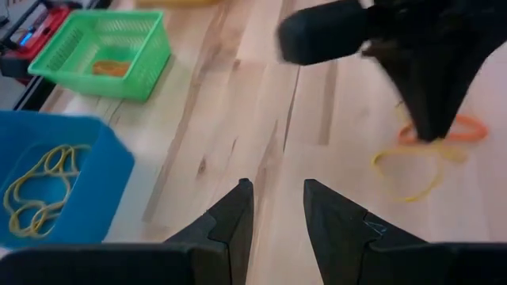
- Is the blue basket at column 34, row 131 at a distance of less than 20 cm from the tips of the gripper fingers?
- no
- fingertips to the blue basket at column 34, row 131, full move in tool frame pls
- left: 27.5 cm / down: 3.3 cm / forward: 19.3 cm
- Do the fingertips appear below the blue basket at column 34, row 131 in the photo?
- yes
